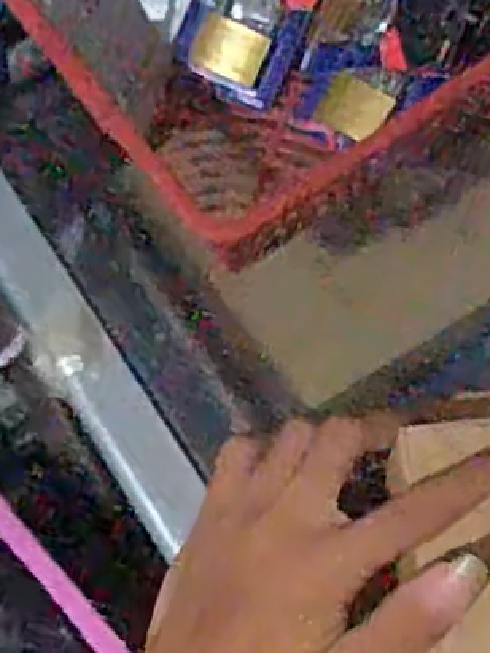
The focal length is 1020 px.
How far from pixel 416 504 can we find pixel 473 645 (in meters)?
0.052

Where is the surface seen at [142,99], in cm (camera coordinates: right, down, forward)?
(-5.2, -11.5, 52.0)

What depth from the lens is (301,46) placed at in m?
0.510

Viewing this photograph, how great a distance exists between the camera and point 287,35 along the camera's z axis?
1.664ft

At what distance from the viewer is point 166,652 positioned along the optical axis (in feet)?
1.260

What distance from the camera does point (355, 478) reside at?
1.235ft

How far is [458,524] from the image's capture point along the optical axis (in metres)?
0.362

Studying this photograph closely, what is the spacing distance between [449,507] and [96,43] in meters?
0.296

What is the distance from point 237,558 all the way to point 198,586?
0.019m

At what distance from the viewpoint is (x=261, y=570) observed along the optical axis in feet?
1.248

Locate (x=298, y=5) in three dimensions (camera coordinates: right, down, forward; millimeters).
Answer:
(27, -159, 504)

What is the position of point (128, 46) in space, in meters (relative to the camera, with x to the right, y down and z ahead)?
(-0.059, -0.141, 0.517)

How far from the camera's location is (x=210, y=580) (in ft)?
1.269

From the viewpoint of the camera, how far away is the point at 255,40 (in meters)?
0.509

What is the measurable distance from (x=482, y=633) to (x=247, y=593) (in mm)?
88

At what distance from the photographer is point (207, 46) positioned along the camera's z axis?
1.688 ft

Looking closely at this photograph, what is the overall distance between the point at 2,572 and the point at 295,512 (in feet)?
2.091

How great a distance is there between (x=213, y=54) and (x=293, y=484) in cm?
23.8
